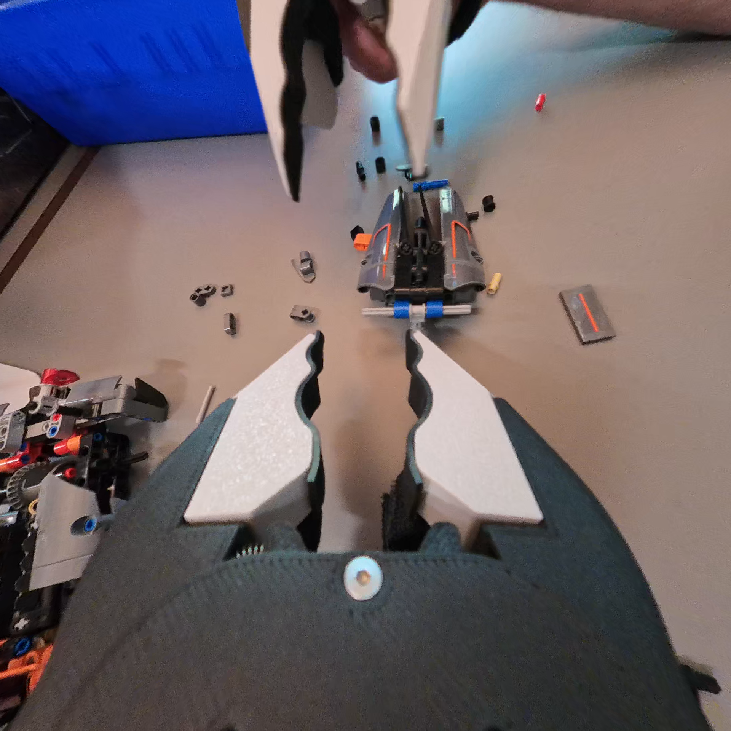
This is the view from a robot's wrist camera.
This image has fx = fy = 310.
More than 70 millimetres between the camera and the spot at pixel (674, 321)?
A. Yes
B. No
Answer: A.
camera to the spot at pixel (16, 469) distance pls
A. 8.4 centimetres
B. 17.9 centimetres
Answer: B.
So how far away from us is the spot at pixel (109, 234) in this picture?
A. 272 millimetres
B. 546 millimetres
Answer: A.
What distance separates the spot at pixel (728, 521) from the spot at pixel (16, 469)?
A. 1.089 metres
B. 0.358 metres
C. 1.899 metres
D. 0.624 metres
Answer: B.
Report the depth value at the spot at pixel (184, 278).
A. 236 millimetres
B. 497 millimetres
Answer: A.
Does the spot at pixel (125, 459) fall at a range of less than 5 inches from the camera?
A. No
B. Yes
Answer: A.
